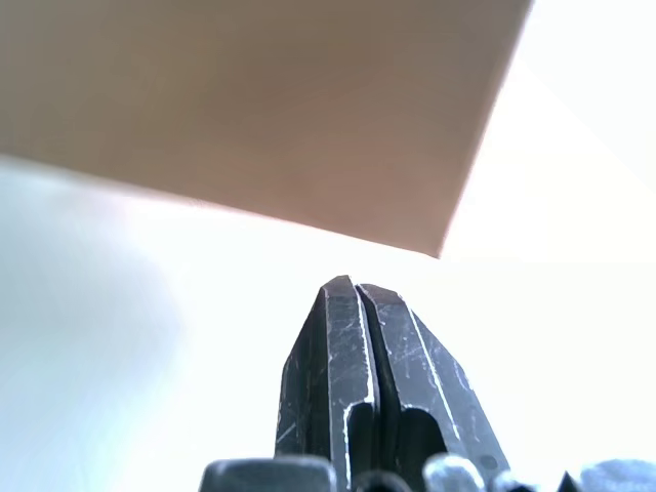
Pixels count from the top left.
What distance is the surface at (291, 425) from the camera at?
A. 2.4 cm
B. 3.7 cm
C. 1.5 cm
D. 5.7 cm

D.

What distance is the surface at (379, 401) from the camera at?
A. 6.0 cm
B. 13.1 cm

A.

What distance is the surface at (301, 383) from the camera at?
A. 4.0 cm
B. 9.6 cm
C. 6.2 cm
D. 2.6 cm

C.

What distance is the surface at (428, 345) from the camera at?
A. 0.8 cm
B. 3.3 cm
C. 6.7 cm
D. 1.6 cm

C.

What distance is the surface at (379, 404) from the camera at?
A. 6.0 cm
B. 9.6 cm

A.

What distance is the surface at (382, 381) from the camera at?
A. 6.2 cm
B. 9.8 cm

A.

